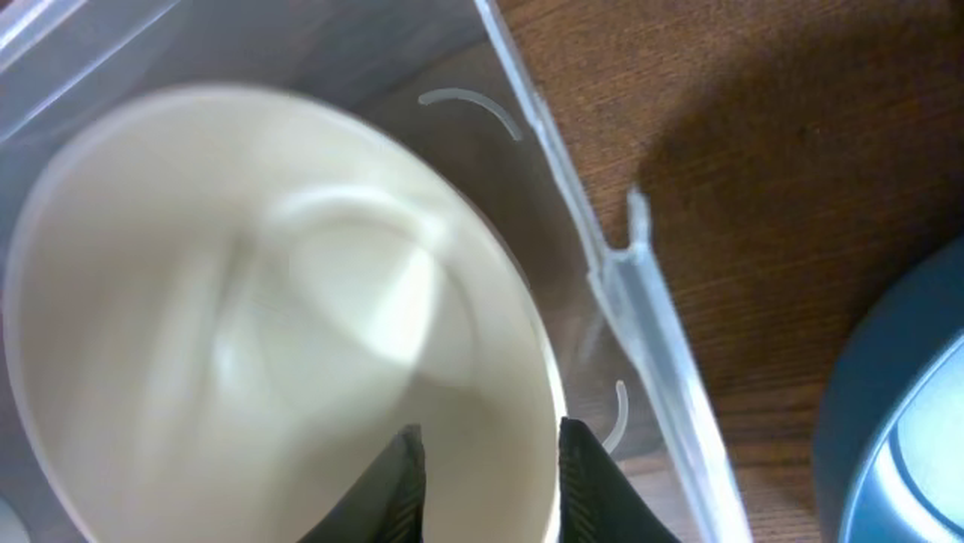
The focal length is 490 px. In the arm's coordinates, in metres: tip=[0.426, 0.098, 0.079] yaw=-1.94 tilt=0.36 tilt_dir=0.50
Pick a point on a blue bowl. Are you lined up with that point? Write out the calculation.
Blue bowl: pixel (862, 438)
Spot straight below the gripper: (544, 320)
Offset right in the image: about 0.075 m
Offset up in the image: about 0.000 m
Image right, in the arm's axes = (cos(yaw), sin(yaw)) = (cos(-1.94), sin(-1.94)) = (-0.361, -0.933)
Image up, in the arm's axes = (-sin(yaw), cos(yaw)) = (0.933, -0.361)
Move = offset right * image right + offset up * image up = 0.075 * (-0.361, -0.933) + 0.000 * (0.933, -0.361) = (-0.027, -0.070) m
New position = tip + move = (0.426, 0.098) + (-0.027, -0.070) = (0.399, 0.028) m
Distance to move = sqrt((-0.027)^2 + (-0.070)^2) = 0.075 m
Lined up (within 0.02 m)? 0.075 >= 0.02, so no
